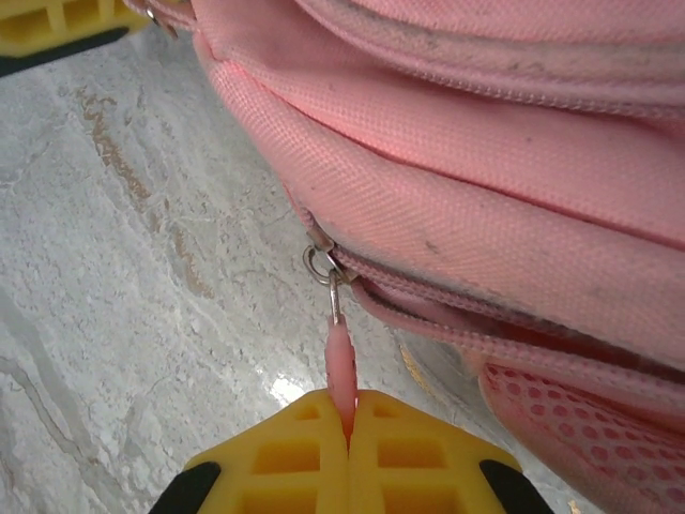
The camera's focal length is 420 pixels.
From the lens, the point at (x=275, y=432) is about 2.9 in away.
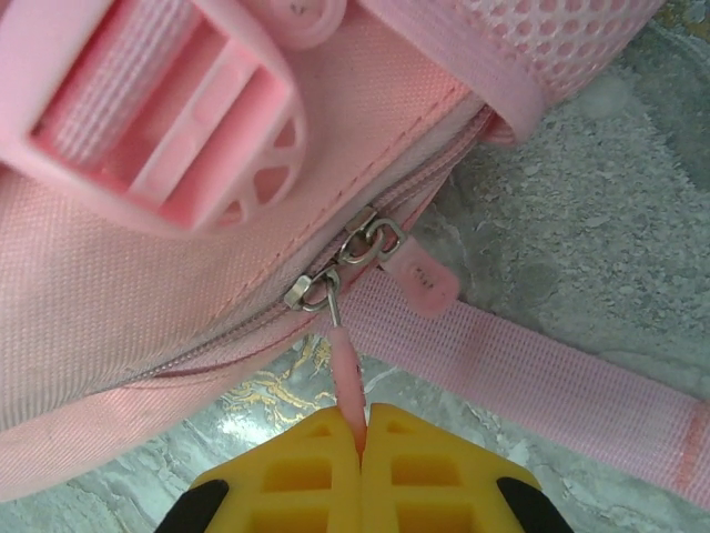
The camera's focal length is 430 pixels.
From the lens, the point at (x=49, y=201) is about 2.5 in away.
